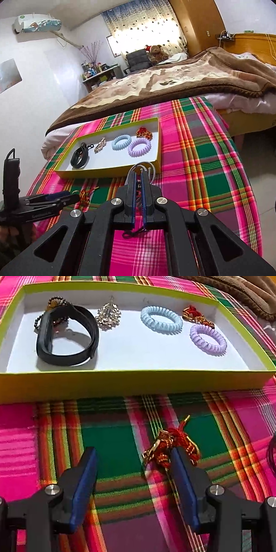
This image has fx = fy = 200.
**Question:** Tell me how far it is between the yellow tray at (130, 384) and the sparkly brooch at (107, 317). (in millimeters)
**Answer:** 102 mm

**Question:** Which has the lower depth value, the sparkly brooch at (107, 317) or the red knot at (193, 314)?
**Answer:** The sparkly brooch

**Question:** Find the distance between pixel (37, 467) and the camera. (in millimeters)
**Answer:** 112 mm

